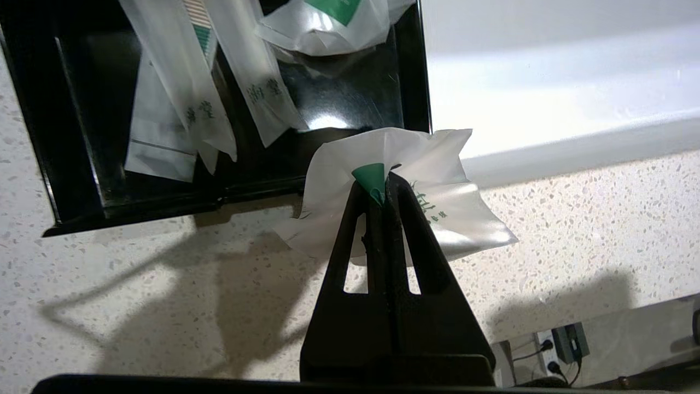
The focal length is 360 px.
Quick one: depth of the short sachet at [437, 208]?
13.9 centimeters
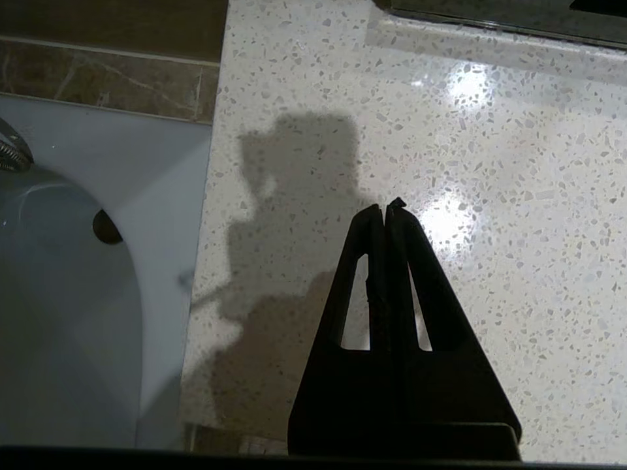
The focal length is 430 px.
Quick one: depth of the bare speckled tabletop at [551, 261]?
24.9 centimeters
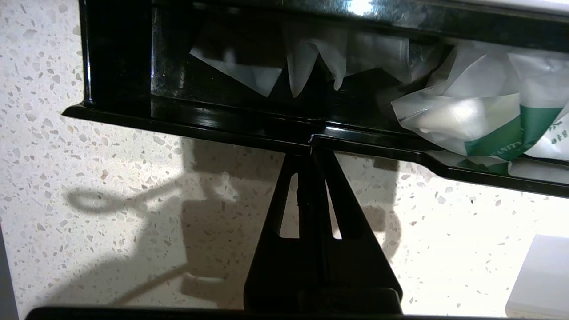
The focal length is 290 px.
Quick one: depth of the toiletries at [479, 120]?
11.3 centimeters
